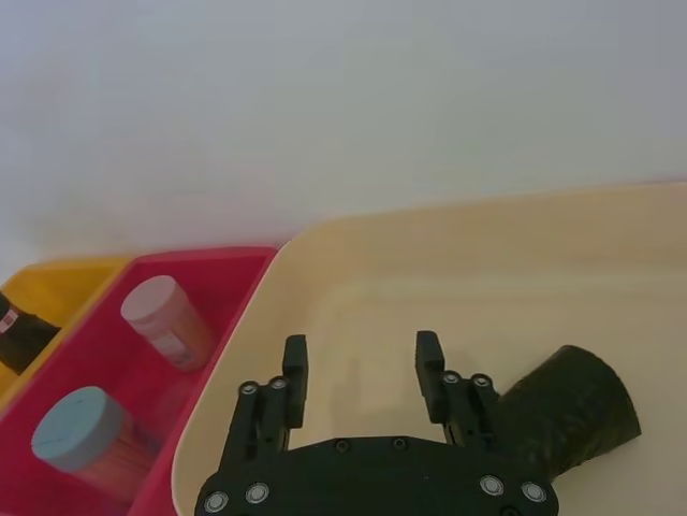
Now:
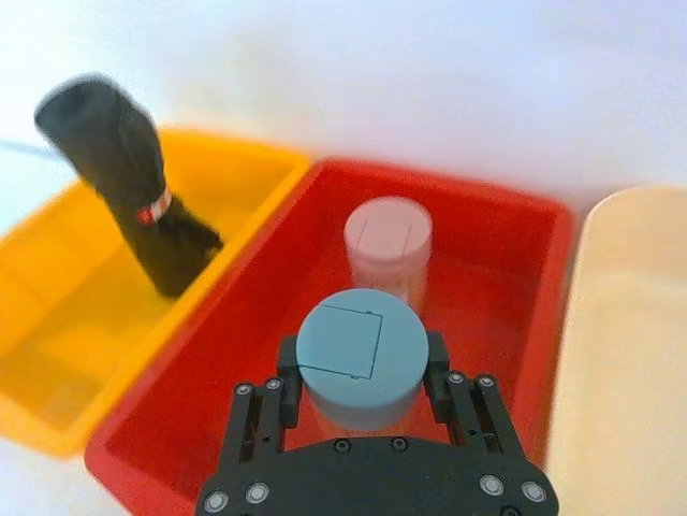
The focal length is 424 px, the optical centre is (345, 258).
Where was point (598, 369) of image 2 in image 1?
[322, 355]
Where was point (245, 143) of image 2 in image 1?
[88, 261]
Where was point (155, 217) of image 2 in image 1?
[2, 330]
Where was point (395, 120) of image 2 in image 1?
[172, 220]
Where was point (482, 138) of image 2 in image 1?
[224, 218]
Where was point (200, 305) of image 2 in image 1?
[28, 382]
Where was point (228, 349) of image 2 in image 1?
hidden
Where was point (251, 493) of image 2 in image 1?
on the gripper
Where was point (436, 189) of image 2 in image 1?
[200, 260]
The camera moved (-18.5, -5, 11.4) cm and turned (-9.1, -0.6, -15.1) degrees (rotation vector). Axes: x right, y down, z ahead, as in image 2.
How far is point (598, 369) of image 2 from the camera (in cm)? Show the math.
In image 1: (322, 355)
Lens distortion: small
Without the rotation = (322, 355) rotated by (9.1, 0.6, 15.1) degrees = (312, 278)
Shift in x = 312 - 598 = -286 px
Pixels from centre = 312 - 345 = -33 px
Depth = (focal length * move right - pixels from centre * move ahead) / shift = (424 * (-18.5) - (-33) * 11.4) / (-286) = (-7844 - (-376.2)) / (-286) = -7467.8 / (-286) = 26.1 cm
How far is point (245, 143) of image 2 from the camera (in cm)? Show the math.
In image 1: (88, 261)
Lens distortion: small
Without the rotation = (88, 261) rotated by (9.1, 0.6, 15.1) degrees = (105, 126)
Shift in x = 105 - 245 = -140 px
Pixels from centre = 105 - 345 = -240 px
Depth = (focal length * move right - pixels from centre * move ahead) / shift = (424 * (-18.5) - (-240) * 11.4) / (-140) = (-7844 - (-2736)) / (-140) = -5108 / (-140) = 36.5 cm
